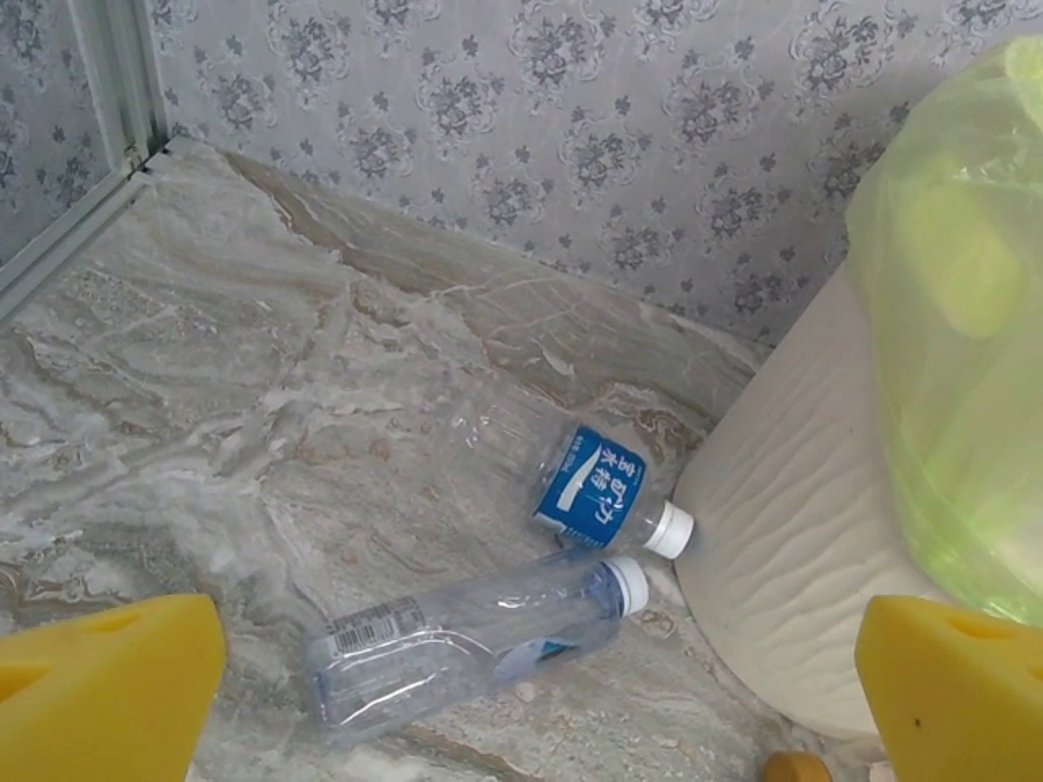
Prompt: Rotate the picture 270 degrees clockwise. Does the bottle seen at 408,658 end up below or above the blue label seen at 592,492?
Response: below

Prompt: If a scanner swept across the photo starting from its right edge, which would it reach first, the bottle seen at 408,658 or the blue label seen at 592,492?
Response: the blue label

